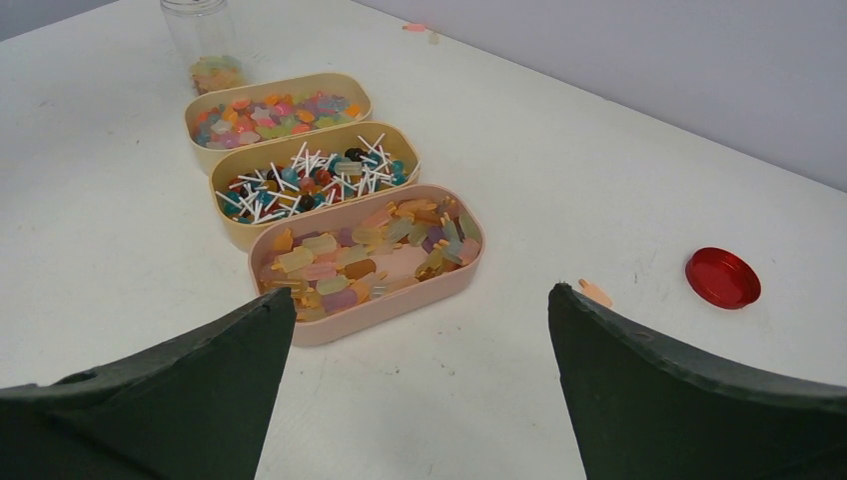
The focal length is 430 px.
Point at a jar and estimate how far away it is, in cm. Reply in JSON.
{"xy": [198, 19], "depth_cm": 43.5}
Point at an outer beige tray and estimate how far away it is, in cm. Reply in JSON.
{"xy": [337, 84], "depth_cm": 50.6}
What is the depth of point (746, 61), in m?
0.489
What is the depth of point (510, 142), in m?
0.521
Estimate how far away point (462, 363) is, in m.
0.342
